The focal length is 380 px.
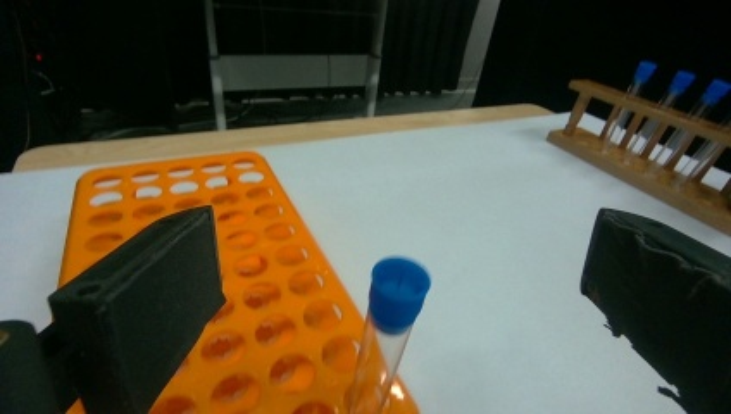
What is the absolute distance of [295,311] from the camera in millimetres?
178

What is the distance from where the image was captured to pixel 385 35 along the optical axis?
7.369 feet

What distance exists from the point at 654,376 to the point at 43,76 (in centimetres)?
200.4

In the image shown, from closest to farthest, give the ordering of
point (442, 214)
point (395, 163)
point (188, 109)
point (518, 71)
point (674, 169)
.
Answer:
point (442, 214)
point (395, 163)
point (674, 169)
point (518, 71)
point (188, 109)

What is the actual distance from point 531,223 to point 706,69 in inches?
34.86

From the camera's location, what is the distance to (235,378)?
0.492ft

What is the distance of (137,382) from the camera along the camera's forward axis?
61 millimetres

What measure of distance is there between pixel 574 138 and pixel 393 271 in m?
0.499

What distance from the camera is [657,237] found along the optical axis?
0.071 m

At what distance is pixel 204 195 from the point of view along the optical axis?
0.248 metres

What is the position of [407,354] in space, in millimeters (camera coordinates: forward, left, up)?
(221, -25, -87)

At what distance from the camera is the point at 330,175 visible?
0.383 meters

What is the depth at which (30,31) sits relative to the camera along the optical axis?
1.460 m

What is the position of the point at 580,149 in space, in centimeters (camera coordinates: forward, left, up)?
(49.1, -28.2, 7.7)

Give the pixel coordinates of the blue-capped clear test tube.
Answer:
(392, 333)

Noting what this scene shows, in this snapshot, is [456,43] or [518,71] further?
[456,43]

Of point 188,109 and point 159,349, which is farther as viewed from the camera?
point 188,109
